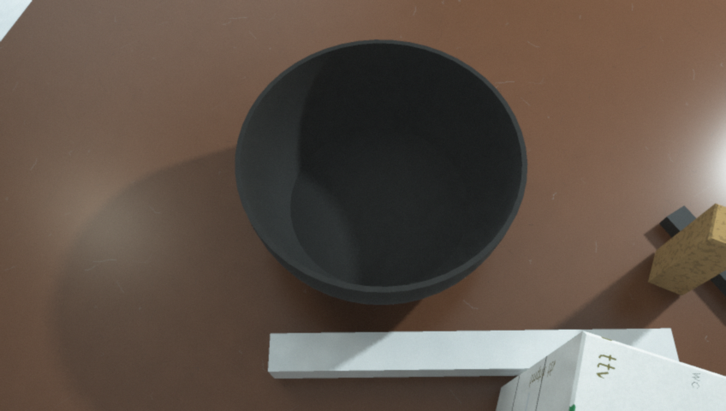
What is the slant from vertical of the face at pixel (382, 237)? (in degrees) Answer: 90 degrees
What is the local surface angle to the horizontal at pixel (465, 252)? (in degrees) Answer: 57 degrees
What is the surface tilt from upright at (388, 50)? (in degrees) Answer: 1 degree
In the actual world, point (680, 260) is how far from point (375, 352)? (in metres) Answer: 0.13 m
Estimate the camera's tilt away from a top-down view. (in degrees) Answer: 26 degrees
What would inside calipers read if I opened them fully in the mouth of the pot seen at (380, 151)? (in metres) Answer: 0.11 m
